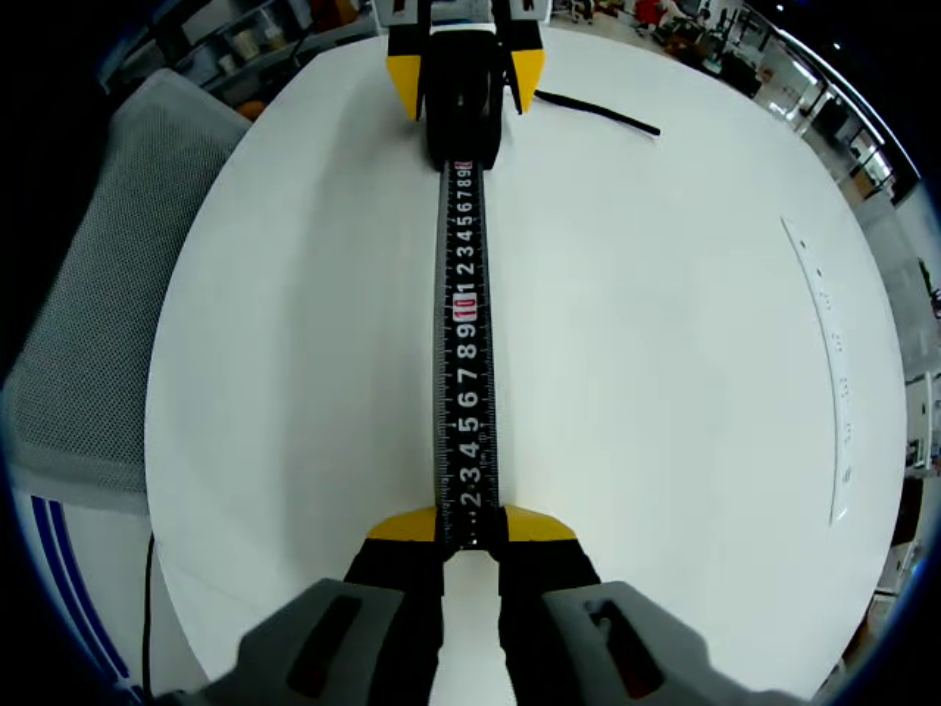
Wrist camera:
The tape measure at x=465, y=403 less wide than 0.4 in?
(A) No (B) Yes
A

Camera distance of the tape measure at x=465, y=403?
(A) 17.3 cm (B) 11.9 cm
B

